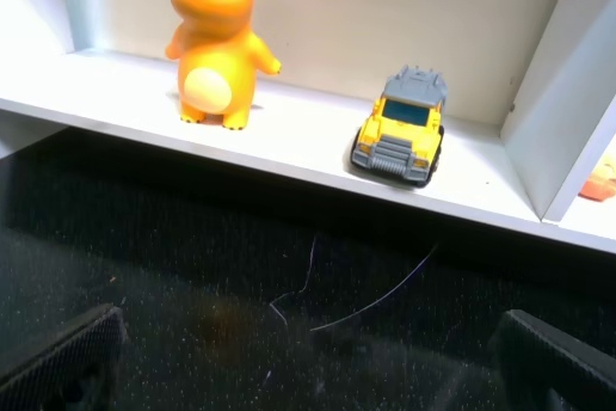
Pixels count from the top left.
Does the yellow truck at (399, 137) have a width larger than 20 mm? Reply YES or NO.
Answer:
YES
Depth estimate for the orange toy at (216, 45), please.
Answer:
approx. 30.3 cm
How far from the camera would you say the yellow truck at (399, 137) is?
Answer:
approx. 27.3 cm
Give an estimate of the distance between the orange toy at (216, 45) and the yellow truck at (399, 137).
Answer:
approx. 15.9 cm
